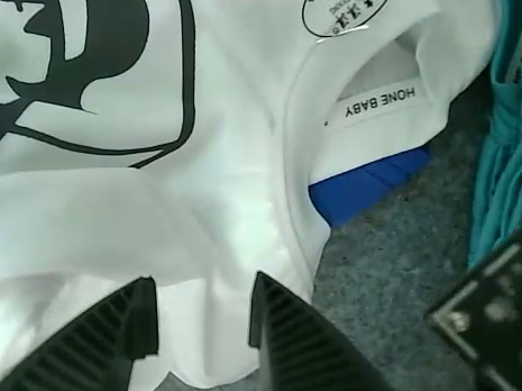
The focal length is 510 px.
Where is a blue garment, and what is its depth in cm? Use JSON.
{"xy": [512, 174], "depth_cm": 19.0}
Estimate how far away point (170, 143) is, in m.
0.18
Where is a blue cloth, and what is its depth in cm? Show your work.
Position in the image: (340, 197)
Endpoints: (317, 209), (429, 153)
Apparent span = √((429 − 317)² + (209 − 153)²) = 125 px
Physical span ≈ 4.7 cm
Distance from the camera = focal length × physical span / apparent span = 510 × 4.7 / 125 = 19.2 cm
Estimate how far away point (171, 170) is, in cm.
18.3
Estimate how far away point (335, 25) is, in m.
0.17
